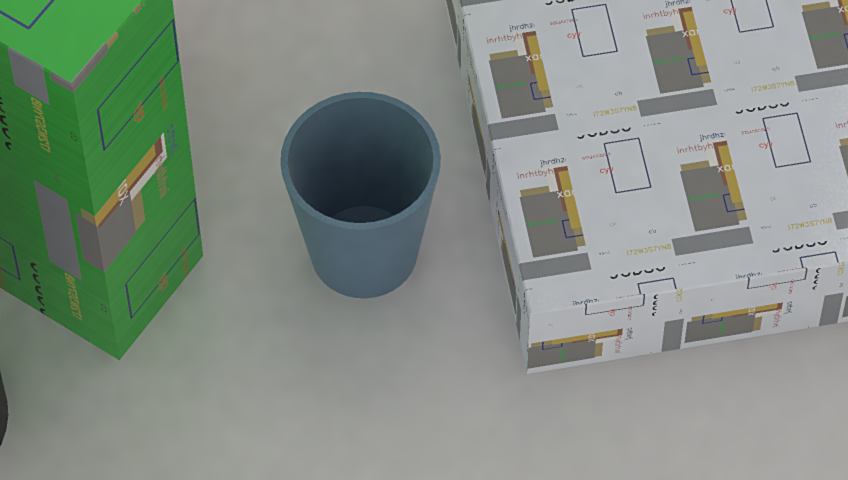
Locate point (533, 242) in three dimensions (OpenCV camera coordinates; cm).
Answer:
(4.5, 0.1, 143.6)

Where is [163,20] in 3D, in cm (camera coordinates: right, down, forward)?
(-9.8, -8.3, 132.4)

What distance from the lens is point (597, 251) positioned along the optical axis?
1434mm

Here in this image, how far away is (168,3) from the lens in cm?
132.0

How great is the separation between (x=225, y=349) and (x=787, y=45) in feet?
0.885

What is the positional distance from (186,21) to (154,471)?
0.221 metres

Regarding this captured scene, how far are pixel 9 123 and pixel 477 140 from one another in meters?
0.250

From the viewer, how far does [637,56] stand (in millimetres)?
1480

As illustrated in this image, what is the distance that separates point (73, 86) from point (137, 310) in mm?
196

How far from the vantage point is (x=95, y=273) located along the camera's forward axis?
1409 mm

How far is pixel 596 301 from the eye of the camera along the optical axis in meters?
1.422

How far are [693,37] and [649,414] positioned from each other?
0.162 metres

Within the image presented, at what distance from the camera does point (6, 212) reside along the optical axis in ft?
4.644

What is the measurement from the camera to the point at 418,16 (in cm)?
155.4

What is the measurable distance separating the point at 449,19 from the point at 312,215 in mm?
170

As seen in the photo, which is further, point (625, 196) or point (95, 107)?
point (625, 196)

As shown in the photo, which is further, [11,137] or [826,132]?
[826,132]

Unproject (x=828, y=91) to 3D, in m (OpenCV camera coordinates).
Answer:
(0.170, -0.062, 1.471)

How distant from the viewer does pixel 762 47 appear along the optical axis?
1.482 m

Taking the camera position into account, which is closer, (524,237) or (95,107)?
(95,107)

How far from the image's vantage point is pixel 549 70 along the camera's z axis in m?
1.477
